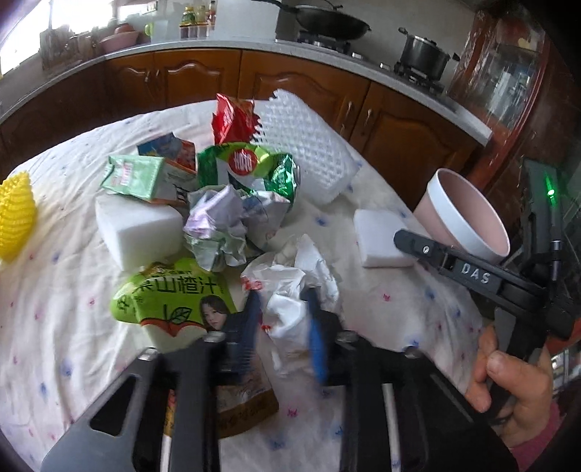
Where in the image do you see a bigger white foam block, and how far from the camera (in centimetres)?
(137,229), 11.4 centimeters
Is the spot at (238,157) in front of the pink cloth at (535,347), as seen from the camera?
Can't see any pink cloth.
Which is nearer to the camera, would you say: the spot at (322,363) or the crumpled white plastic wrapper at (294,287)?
spot at (322,363)
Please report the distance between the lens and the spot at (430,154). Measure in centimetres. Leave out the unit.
64.3
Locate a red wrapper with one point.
(232,116)
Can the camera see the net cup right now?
No.
